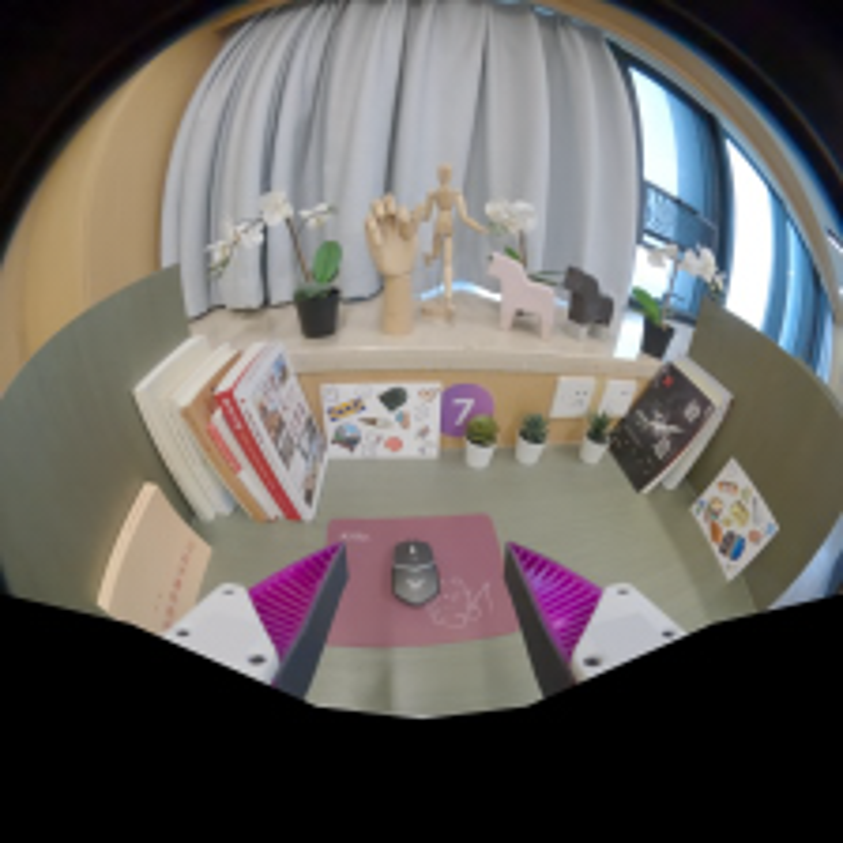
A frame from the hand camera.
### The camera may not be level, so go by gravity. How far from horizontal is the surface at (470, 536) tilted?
Roughly 0°

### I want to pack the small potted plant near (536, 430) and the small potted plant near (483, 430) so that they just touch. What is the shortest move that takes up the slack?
Roughly 4.4 centimeters

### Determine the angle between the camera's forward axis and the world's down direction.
Roughly 54°

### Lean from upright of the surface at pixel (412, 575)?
Roughly 79°

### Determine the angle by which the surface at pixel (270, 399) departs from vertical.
Roughly 11°

